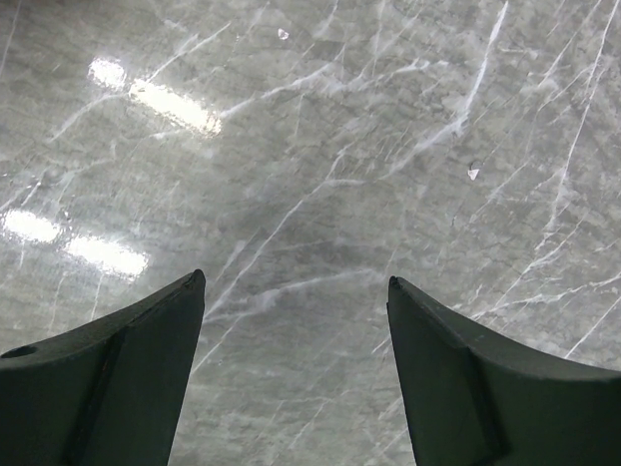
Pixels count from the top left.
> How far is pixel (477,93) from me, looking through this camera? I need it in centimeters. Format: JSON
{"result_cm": 29.7}
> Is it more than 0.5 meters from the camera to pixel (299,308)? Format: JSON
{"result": false}
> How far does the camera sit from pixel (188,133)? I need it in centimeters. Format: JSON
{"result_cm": 25.2}
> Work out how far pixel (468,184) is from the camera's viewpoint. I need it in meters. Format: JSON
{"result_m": 0.310}
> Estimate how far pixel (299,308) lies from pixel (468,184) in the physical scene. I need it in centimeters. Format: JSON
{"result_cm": 16.6}
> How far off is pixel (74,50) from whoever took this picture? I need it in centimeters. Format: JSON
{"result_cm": 22.8}
